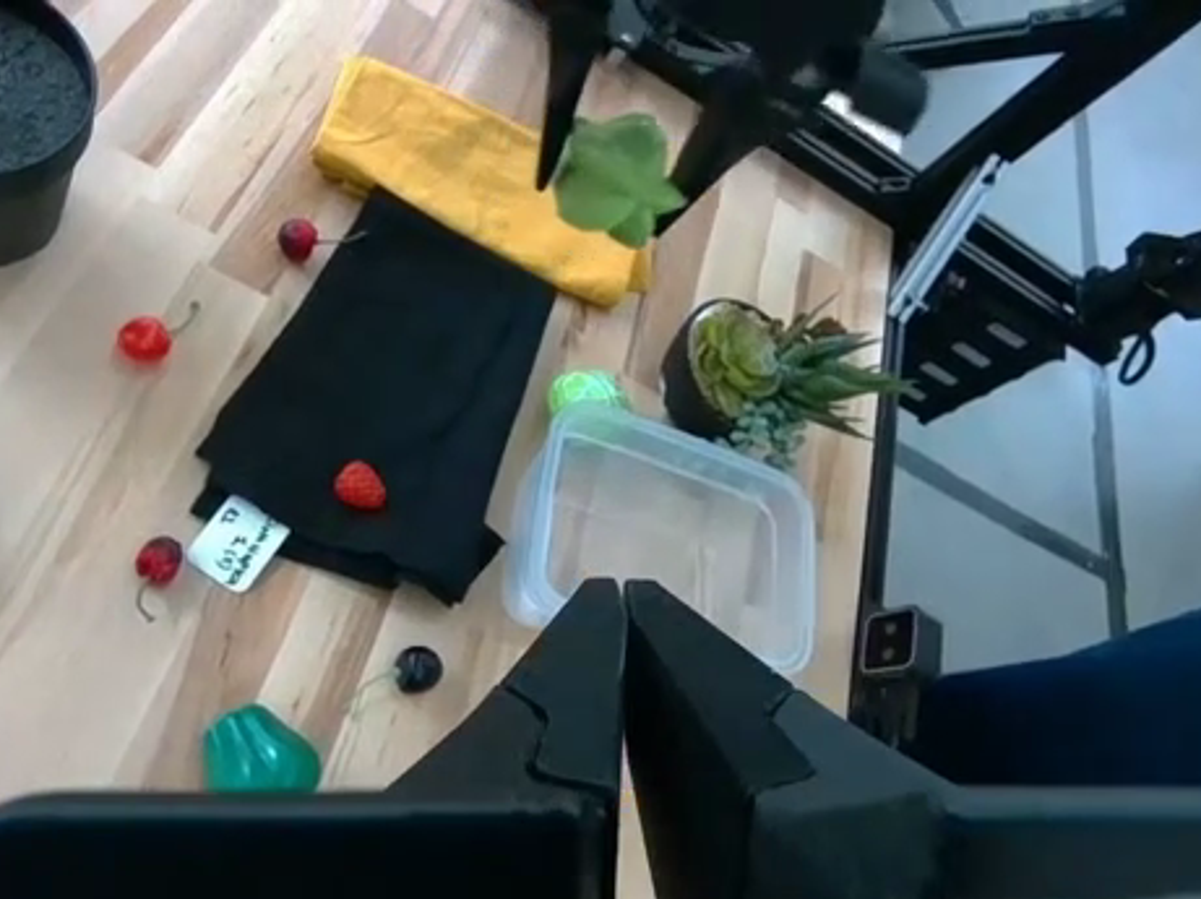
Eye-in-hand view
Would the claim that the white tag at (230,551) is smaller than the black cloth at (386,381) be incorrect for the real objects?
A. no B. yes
A. no
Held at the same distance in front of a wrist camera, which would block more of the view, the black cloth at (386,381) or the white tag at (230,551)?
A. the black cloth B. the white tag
A. the black cloth
